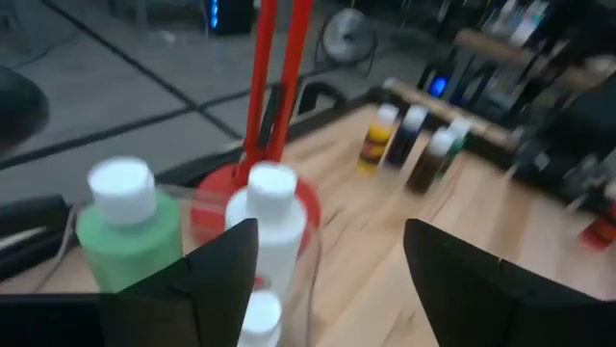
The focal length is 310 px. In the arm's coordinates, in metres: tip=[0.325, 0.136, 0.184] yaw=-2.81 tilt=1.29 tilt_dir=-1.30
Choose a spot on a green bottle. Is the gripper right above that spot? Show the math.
Green bottle: pixel (130, 226)
Spot straight below the gripper: below the picture
Error right in the picture ~ -0.093 m
Error up in the picture ~ 0.034 m
Picture right, in the arm's axes = (cos(yaw), sin(yaw)) = (cos(-2.81), sin(-2.81)) = (-0.946, -0.326)
Picture up, in the arm's axes = (-sin(yaw), cos(yaw)) = (0.326, -0.946)
Move = error right * picture right + error up * picture up = -0.093 * (-0.946, -0.326) + 0.034 * (0.326, -0.946) = (0.099, -0.002) m
Goal = tip + move = (0.325, 0.136) + (0.099, -0.002) = (0.424, 0.134) m
Distance to move = sqrt(0.099**2 + (-0.002)**2) = 0.099 m
Lined up (within 0.02 m)? 0.099 >= 0.02, so no
